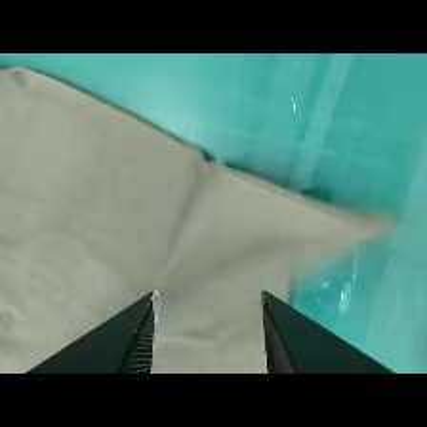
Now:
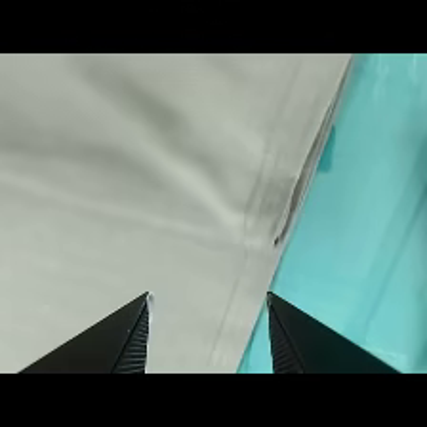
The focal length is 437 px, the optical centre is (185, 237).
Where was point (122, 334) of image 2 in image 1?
on the gripper
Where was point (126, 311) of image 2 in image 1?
on the gripper
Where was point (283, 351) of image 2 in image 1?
on the gripper
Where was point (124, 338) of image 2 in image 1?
on the gripper
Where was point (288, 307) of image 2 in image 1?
on the gripper
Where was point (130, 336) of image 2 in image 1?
on the gripper
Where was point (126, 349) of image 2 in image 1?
on the gripper
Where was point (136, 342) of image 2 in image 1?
on the gripper
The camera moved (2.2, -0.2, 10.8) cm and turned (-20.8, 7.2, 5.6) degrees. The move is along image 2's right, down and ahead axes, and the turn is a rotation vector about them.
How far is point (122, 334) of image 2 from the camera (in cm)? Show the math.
In image 1: it moves with the camera, so can't triangulate
Estimated depth ~ 13.0 cm
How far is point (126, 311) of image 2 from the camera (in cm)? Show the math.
In image 1: it moves with the camera, so can't triangulate
Estimated depth ~ 14.7 cm
